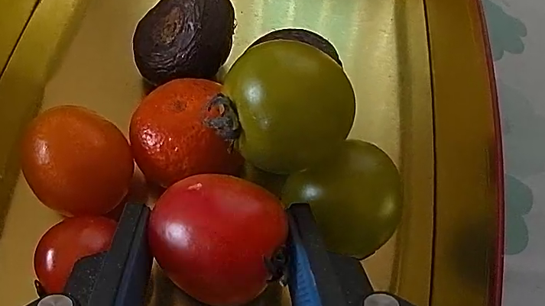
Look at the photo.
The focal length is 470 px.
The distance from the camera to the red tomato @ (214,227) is 10.0 cm.
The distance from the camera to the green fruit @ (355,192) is 12.2 cm.
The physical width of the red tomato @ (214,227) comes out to 2.9 cm.
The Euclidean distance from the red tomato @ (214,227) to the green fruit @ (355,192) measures 4.4 cm.
